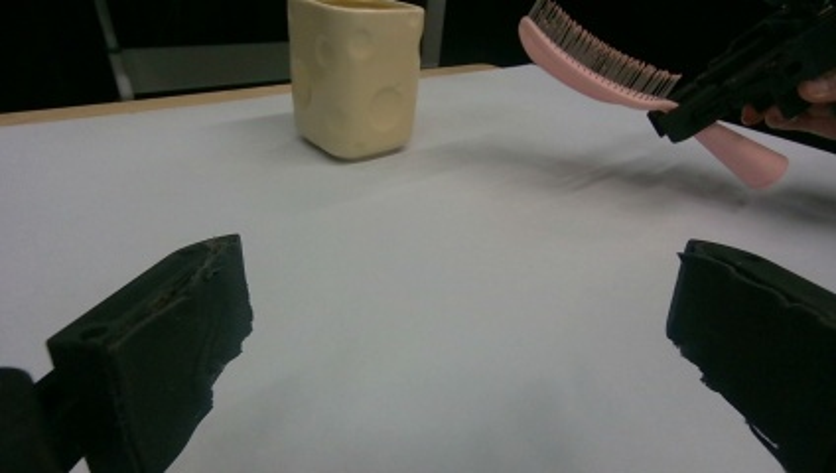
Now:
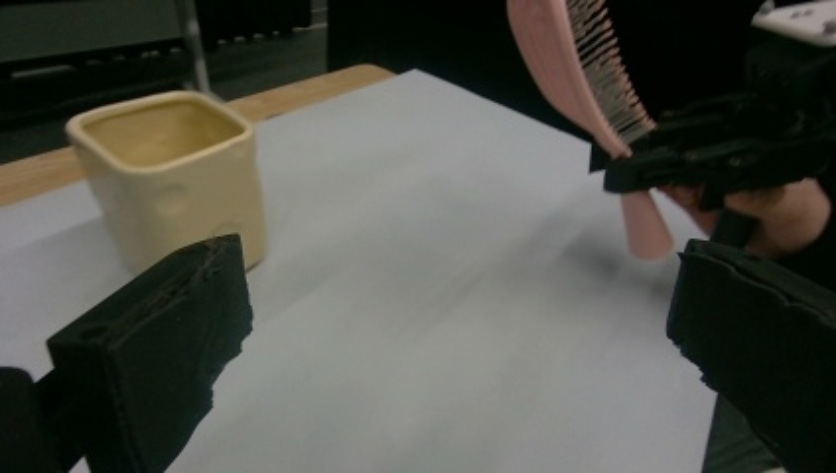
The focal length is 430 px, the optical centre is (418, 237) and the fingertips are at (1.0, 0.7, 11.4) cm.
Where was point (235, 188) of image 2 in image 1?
[403, 55]
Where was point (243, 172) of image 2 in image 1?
[411, 42]
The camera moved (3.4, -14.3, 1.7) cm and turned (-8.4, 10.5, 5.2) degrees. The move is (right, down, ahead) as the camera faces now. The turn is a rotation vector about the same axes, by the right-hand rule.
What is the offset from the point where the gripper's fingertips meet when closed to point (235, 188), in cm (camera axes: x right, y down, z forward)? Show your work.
Match in image 1: (403, 55)
Lens distortion: small
Without the rotation = (403, 55) rotated by (8.4, -10.5, -5.2) degrees = (297, -25)
Parallax in y = -25 - 188 = -213 px
Pixels from centre = -25 - 237 = -262 px
Depth = (focal length * move down - pixels from centre * move ahead) / parallax = (430 * (-14.3) - (-262) * 1.7) / (-213) = (-6149 - (-445.4)) / (-213) = -5703.6 / (-213) = 26.8 cm
Right of the camera = (x - centre x) * depth / focal length = (235 - 418) * 26.8 / 430 = -11.4 cm
Down from the camera = (y - centre y) * depth / focal length = (188 - 237) * 26.8 / 430 = -3.1 cm
Offset = (right, down, depth) - fingertips = (-11.4, -3.1, 26.8) - (1.0, 0.7, 11.4) = (-12.4, -3.8, 15.4) cm
Between the fingers? no
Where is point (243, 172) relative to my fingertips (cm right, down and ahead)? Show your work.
Match in image 1: (411, 42)
Lens distortion: small
Without the rotation = (411, 42) rotated by (8.4, -10.5, -5.2) degrees = (304, -41)
Parallax in y = -41 - 172 = -213 px
Pixels from centre = -41 - 237 = -278 px
Depth = (focal length * move down - pixels from centre * move ahead) / parallax = (430 * (-14.3) - (-278) * 1.7) / (-213) = (-6149 - (-472.6)) / (-213) = -5676.4 / (-213) = 26.6 cm
Right of the camera = (x - centre x) * depth / focal length = (243 - 418) * 26.6 / 430 = -10.8 cm
Down from the camera = (y - centre y) * depth / focal length = (172 - 237) * 26.6 / 430 = -4.0 cm
Offset = (right, down, depth) - fingertips = (-10.8, -4.0, 26.6) - (1.0, 0.7, 11.4) = (-11.8, -4.7, 15.2) cm
Between the fingers? no
